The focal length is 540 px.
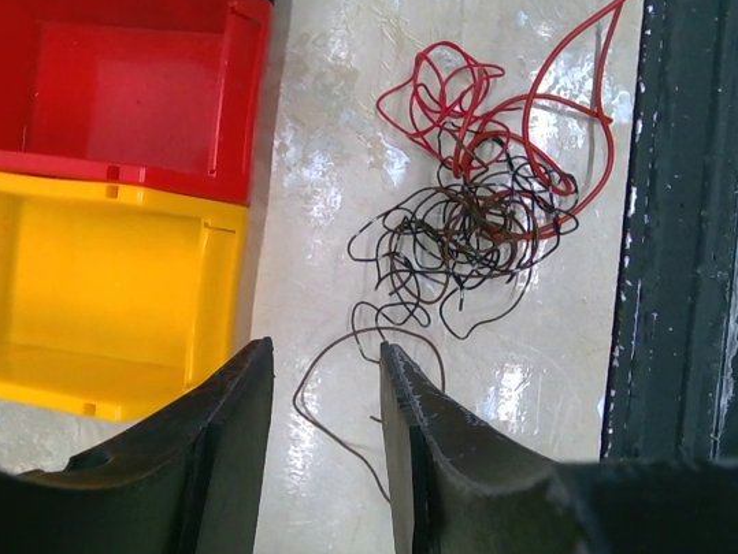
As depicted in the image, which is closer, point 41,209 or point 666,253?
point 666,253

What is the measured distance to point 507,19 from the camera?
0.325 metres

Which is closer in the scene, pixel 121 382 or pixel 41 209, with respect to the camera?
pixel 121 382

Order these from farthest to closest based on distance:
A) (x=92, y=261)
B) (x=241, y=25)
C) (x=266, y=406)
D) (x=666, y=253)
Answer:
(x=92, y=261) > (x=666, y=253) > (x=241, y=25) > (x=266, y=406)

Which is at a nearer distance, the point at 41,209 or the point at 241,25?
the point at 241,25

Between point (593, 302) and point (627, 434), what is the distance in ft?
0.266

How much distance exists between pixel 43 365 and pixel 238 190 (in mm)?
158

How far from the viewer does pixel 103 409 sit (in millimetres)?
270

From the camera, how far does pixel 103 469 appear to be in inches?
2.55

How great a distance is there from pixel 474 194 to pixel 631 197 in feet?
0.306

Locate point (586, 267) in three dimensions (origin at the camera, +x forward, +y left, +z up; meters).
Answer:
(0.326, -0.132, 0.006)

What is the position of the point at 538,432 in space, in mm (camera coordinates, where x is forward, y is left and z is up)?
(332, -104, -96)

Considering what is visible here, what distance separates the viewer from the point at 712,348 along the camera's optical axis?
1.043 feet

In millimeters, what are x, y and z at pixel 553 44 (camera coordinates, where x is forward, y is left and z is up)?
(324, -113, 142)

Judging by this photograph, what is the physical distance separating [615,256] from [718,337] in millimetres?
74

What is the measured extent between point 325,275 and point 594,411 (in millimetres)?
185

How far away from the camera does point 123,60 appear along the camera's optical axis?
1.116ft

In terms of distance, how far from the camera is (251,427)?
0.112 meters

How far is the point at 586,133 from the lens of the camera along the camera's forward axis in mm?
324

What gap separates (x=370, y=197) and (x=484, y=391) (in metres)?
0.140

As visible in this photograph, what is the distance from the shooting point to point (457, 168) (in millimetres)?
329

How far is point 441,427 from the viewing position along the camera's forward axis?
0.087 meters

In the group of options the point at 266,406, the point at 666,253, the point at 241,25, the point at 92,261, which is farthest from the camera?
the point at 92,261
